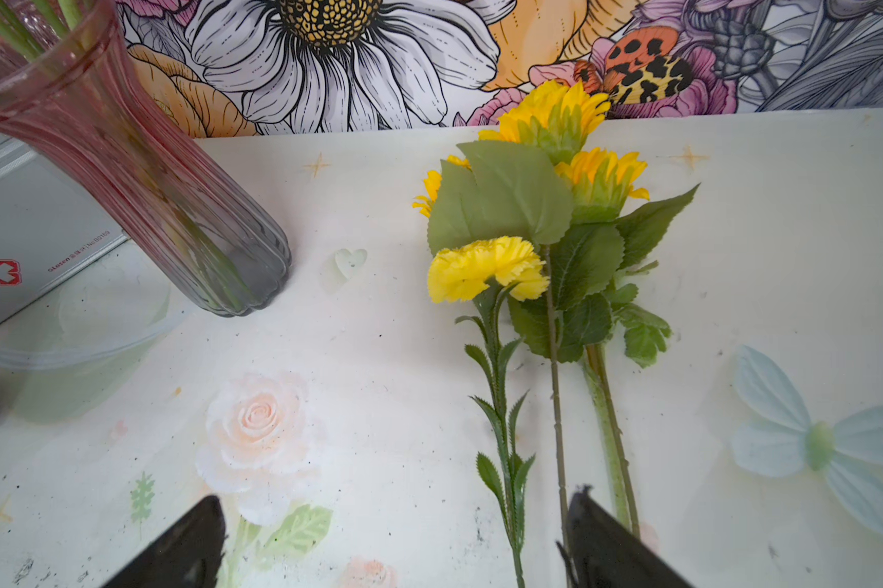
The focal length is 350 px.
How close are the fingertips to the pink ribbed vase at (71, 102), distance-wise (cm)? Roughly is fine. 22
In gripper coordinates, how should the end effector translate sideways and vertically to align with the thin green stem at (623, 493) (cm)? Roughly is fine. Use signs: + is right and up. [15, -12]
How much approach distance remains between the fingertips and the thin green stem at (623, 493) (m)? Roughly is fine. 0.10
